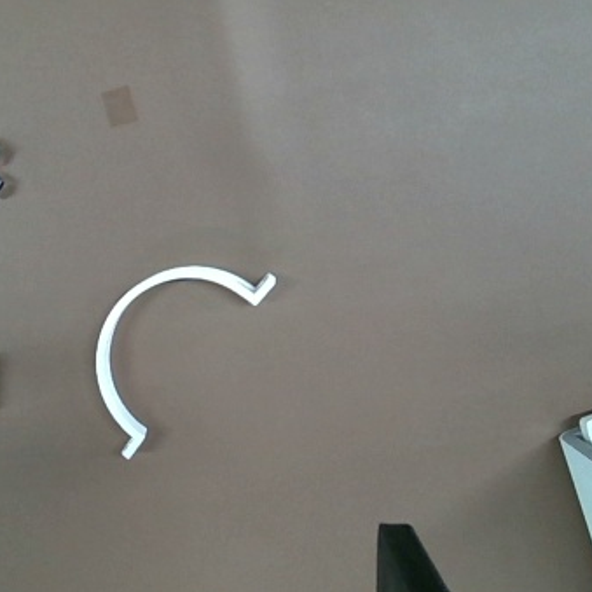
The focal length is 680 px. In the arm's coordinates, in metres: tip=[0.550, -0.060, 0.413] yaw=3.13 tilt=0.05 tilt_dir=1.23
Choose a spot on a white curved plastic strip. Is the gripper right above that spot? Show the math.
White curved plastic strip: at (250, 294)
Spot straight below the gripper: (219, 293)
Offset right in the image ≈ 0.026 m
Offset up in the image ≈ 0.001 m
Image right, in the arm's axes = (cos(yaw), sin(yaw)) = (cos(3.13), sin(3.13)) = (-1.000, 0.012)
Image up, in the arm's axes = (-sin(yaw), cos(yaw)) = (-0.012, -1.000)
Move = offset right × image right + offset up × image up = 0.026 × (-1.000, 0.012) + 0.001 × (-0.012, -1.000) = (-0.026, -0.001) m
Goal = tip + move = (0.550, -0.060) + (-0.026, -0.001) = (0.524, -0.061) m
Distance to move = √((-0.026)² + (-0.001)²) = 0.026 m
Lined up (within 0.02 m)? 0.026 ≥ 0.02, so no
